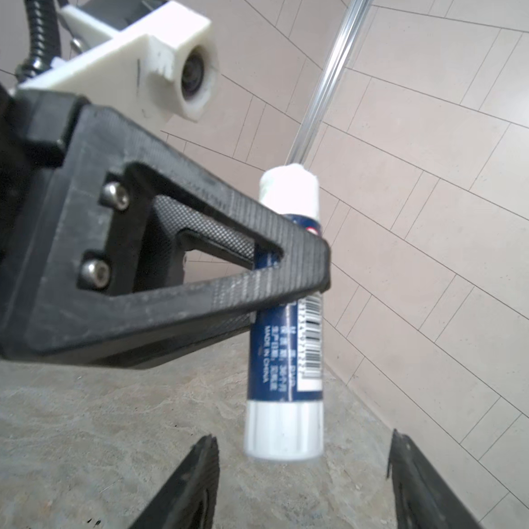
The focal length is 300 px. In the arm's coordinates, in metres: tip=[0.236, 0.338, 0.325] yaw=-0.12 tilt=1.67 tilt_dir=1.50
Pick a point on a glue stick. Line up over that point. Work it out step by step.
Glue stick: at (284, 434)
Where the gripper would land: (299, 454)
Offset right in the image ≈ -0.008 m
Offset up in the image ≈ -0.002 m
Image right, in the arm's axes = (cos(yaw), sin(yaw)) = (cos(-0.12), sin(-0.12)) = (0.993, -0.120)
Image up, in the arm's axes = (-sin(yaw), cos(yaw)) = (0.120, 0.993)
Move = offset right × image right + offset up × image up = -0.008 × (0.993, -0.120) + (-0.002) × (0.120, 0.993) = (-0.008, -0.001) m
Goal = tip + move = (0.236, 0.338) + (-0.008, -0.001) = (0.228, 0.337) m
Distance to move = √((-0.008)² + (-0.001)²) = 0.008 m
Lined up before moving (within 0.02 m)? 0.008 < 0.02, so yes
